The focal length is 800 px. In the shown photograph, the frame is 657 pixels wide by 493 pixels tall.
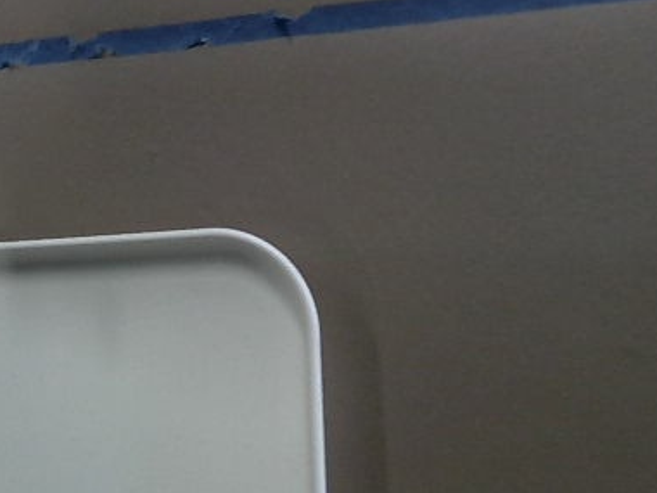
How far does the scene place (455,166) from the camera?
262mm

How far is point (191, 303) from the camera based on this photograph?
0.893 feet

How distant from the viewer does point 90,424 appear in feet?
0.91

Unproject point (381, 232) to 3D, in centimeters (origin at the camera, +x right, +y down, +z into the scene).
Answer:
(1.7, -0.5, 26.5)

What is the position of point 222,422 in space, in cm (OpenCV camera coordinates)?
(-3.6, 5.9, 26.8)

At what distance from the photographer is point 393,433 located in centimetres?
26.1

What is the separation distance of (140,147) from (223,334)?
7.3 centimetres

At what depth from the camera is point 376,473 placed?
261 millimetres

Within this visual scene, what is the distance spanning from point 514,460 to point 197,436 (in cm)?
10.0

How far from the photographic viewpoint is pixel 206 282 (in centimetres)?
27.2

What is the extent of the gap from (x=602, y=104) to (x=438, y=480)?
127 millimetres

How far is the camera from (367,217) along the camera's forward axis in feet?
0.87

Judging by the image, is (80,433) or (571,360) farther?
(80,433)

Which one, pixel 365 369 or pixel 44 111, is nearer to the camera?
pixel 365 369

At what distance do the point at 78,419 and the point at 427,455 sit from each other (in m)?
0.12

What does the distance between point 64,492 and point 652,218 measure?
0.21 m

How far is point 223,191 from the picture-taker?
0.901 feet

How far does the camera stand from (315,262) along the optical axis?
0.27 m

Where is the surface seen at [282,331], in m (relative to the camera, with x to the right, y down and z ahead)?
(-0.015, 0.028, 0.266)

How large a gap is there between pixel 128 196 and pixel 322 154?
72mm
